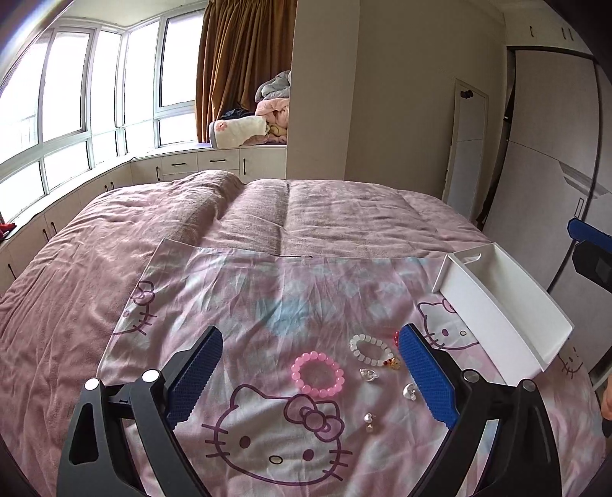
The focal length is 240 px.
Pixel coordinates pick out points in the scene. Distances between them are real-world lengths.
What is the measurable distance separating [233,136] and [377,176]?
3.595ft

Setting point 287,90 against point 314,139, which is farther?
point 287,90

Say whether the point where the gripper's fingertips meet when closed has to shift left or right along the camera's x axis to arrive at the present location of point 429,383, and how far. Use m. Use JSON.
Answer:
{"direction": "right", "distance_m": 0.050}

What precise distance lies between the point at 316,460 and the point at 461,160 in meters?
2.035

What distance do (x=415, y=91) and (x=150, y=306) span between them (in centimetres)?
182.5

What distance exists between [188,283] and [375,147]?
58.01 inches

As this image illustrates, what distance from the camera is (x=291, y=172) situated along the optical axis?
55.81 inches

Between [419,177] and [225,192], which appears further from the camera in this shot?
[419,177]

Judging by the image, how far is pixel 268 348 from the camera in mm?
317

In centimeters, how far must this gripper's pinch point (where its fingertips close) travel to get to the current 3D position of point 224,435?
19.4

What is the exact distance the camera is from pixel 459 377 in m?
0.067

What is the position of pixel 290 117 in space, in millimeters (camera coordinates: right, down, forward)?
(-108, -875, 1208)

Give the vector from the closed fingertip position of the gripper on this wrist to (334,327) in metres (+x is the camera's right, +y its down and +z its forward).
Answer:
(0.042, 0.067, 0.235)

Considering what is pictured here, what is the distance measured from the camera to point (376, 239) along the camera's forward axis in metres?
0.598

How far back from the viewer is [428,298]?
43.8cm

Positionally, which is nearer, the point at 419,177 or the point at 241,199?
the point at 241,199

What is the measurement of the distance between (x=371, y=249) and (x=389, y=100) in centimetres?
130.2

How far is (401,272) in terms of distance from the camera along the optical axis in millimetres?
491

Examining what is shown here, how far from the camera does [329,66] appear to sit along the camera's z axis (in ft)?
3.337

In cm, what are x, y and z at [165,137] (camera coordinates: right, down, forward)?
(-157.0, -138.4, 194.1)

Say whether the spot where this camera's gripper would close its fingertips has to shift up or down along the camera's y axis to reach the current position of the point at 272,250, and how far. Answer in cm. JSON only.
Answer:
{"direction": "up", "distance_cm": 6.5}

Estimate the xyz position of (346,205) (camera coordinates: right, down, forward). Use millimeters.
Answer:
(128, -196, 767)

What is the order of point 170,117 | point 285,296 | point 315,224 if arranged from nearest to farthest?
1. point 285,296
2. point 315,224
3. point 170,117

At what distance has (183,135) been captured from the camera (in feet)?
6.430

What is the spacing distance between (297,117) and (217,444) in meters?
1.485

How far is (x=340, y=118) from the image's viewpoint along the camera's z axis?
1.223 metres

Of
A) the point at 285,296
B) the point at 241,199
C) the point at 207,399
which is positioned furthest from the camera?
the point at 241,199
